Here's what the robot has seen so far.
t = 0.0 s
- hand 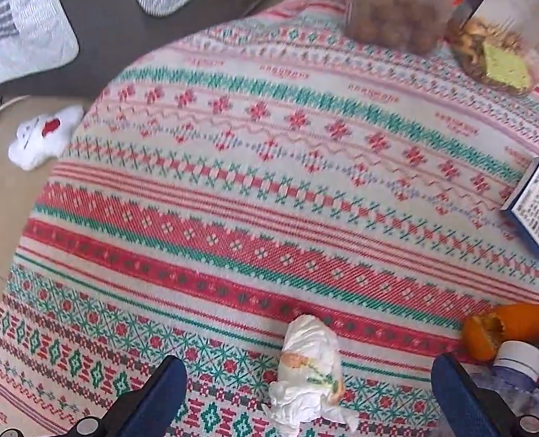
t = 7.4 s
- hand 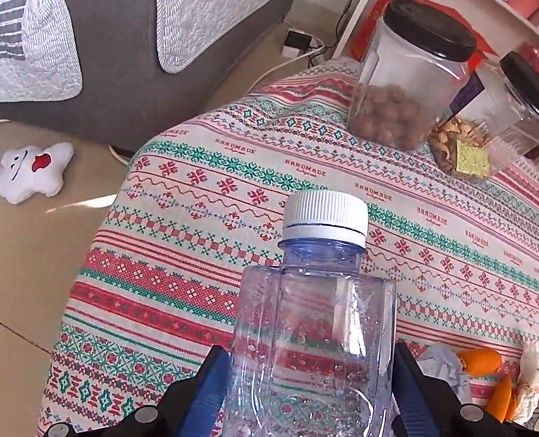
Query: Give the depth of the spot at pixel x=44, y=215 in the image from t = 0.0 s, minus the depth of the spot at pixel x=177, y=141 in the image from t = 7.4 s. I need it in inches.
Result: -4.2
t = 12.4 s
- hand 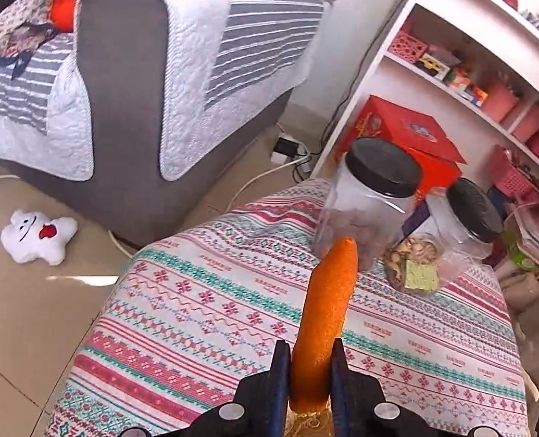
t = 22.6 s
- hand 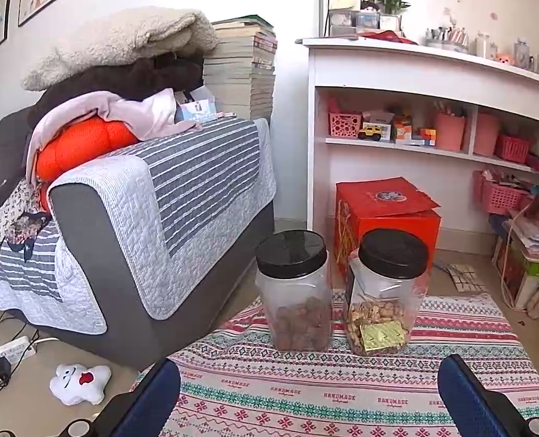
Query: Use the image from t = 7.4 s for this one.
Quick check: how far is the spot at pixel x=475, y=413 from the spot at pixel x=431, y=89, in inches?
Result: 11.3
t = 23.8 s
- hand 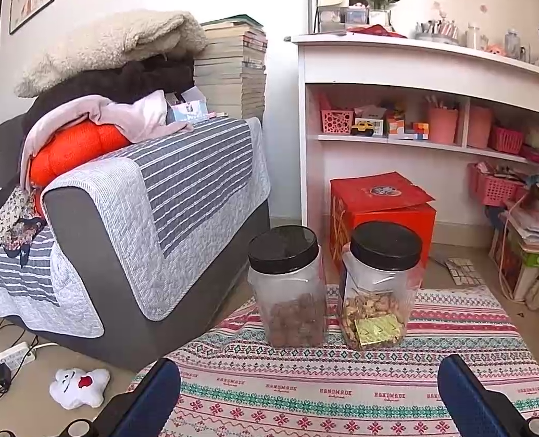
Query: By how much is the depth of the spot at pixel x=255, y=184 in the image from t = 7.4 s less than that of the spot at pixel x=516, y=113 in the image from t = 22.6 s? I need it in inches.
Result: 12.3
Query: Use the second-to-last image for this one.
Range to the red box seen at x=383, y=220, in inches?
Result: 32.8
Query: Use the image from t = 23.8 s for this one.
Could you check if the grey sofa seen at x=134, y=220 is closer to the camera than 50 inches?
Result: yes
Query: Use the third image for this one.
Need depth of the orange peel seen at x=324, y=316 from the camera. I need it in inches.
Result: 4.1
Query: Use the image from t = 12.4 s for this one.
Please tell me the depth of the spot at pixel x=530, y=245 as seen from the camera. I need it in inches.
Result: 29.8
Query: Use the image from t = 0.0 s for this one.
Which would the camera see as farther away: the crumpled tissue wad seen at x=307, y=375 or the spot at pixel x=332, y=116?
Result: spot at pixel x=332, y=116
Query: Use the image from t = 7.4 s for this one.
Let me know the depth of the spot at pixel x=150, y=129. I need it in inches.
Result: 19.1
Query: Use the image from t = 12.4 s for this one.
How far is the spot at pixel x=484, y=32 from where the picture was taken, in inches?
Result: 20.2
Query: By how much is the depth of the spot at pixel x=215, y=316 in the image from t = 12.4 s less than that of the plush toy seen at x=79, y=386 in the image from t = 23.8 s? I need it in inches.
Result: 11.0
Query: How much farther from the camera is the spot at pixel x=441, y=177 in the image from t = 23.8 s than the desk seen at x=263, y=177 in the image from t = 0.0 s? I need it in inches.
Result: 36.1
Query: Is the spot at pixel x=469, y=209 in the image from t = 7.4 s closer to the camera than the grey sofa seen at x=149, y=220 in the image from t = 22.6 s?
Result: yes
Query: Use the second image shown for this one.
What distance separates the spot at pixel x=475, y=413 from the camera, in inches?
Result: 2.3
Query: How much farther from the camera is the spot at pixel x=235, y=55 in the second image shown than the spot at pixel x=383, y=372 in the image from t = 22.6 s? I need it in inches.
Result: 11.7
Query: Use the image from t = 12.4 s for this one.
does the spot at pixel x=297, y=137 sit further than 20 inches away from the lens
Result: yes
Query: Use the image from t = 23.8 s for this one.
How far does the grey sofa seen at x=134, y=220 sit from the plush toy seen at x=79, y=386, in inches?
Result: 18.0
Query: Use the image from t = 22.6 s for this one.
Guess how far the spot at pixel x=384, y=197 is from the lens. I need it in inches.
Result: 37.6
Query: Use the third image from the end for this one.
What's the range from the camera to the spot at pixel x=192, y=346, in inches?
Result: 11.4
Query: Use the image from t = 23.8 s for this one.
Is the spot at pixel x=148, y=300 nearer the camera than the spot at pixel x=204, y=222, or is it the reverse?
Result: spot at pixel x=148, y=300
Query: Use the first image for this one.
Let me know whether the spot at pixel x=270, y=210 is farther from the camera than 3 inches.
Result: yes
